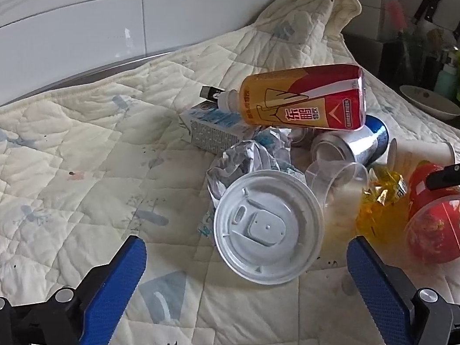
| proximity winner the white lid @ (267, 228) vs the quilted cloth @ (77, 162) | white lid |
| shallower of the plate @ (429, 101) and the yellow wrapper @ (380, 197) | yellow wrapper |
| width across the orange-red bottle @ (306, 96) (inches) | 2.6 |
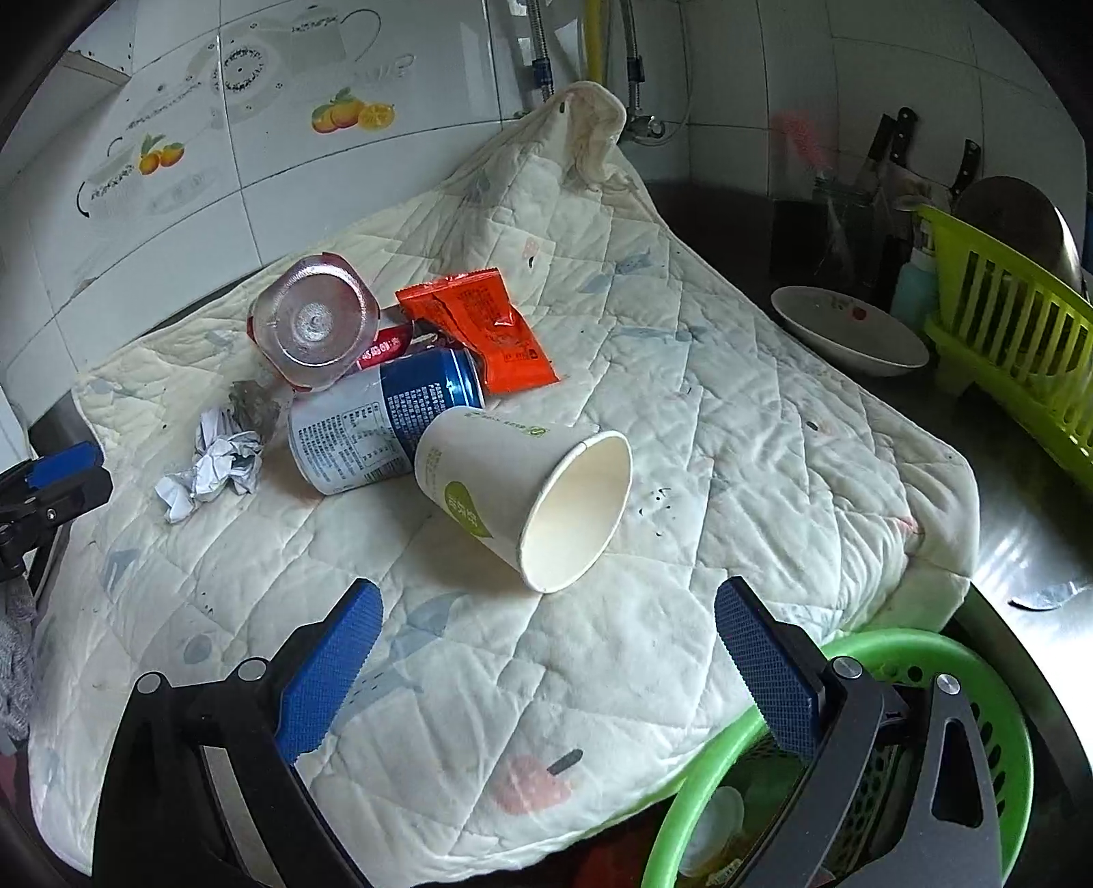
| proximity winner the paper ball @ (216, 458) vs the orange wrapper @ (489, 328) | paper ball |
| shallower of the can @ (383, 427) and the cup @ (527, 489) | cup |
